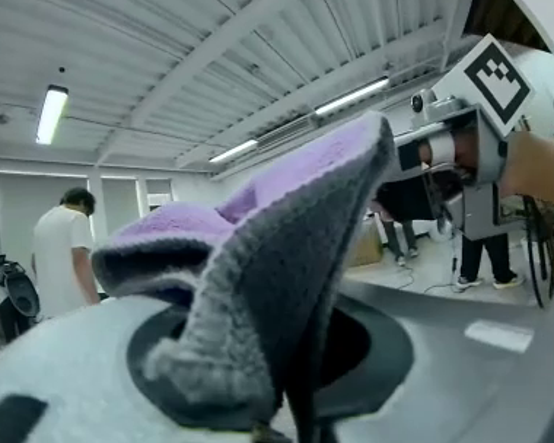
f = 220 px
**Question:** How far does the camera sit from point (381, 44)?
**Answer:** ~215 centimeters

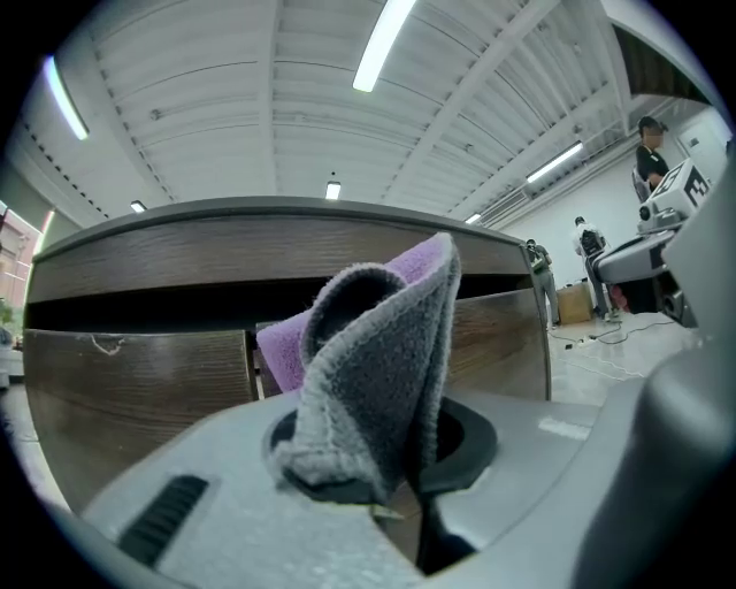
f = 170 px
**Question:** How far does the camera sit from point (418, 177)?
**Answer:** ~262 centimeters

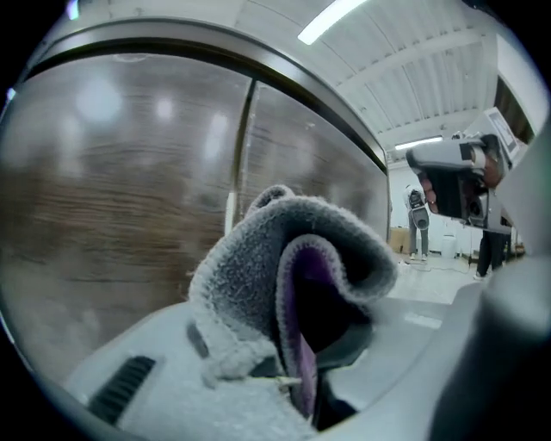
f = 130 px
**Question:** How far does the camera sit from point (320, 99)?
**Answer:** ~14 centimeters

